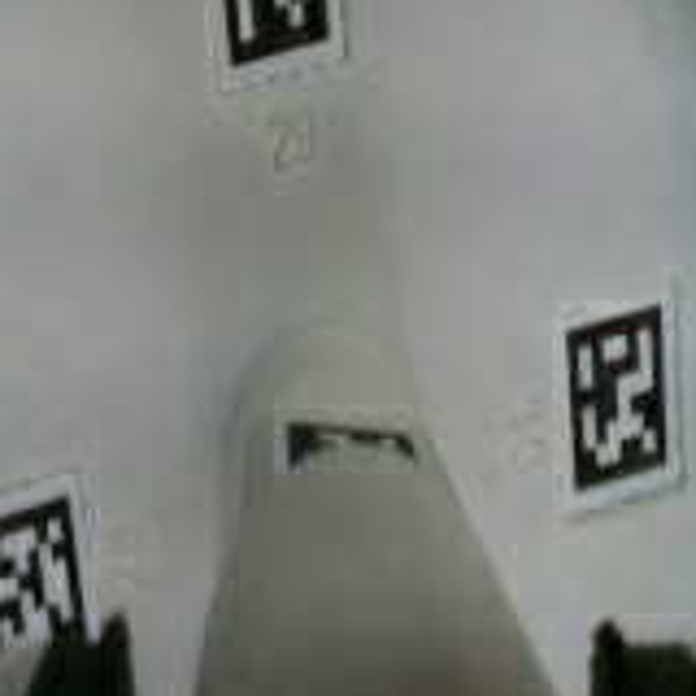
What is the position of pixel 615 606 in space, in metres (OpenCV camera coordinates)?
(0.060, 0.033, 0.158)

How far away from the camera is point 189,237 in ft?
0.460

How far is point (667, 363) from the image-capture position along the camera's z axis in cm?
15.3

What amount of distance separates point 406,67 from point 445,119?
10 mm

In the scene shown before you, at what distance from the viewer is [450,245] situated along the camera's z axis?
0.479 ft

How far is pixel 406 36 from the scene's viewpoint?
140 mm

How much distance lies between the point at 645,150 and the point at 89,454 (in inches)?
4.82

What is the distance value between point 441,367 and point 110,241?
0.233 feet

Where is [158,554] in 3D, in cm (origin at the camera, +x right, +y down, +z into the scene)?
(-4.1, 2.5, 14.7)

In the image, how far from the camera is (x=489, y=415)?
0.495ft

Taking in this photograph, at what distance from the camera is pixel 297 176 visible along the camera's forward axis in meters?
0.141

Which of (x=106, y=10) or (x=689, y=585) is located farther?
(x=689, y=585)

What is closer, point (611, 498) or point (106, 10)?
point (106, 10)

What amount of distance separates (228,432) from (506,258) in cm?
6.3

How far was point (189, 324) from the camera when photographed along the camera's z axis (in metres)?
0.142

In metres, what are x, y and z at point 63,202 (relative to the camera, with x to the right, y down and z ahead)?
(-0.058, -0.017, 0.137)

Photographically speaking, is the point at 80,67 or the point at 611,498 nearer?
the point at 80,67

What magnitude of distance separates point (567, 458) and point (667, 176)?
0.130 ft

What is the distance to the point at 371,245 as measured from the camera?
0.473 ft

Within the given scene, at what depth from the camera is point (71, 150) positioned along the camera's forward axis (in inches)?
5.36
